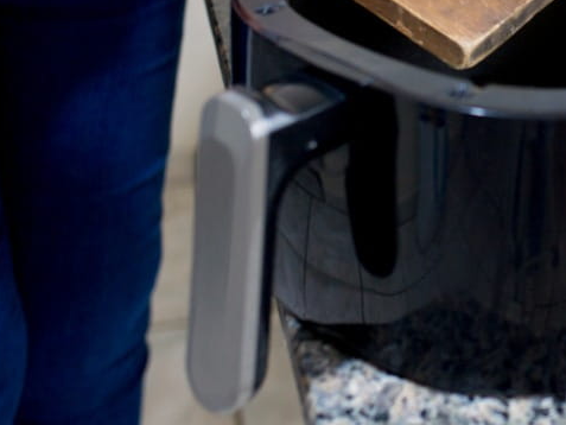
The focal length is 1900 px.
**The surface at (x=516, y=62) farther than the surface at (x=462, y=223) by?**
0.189 m

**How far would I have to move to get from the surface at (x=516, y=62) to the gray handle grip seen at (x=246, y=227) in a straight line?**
0.243 m

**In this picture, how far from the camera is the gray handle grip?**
0.820 m

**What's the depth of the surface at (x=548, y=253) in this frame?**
0.842 m

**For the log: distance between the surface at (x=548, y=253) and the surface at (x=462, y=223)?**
0.041 m

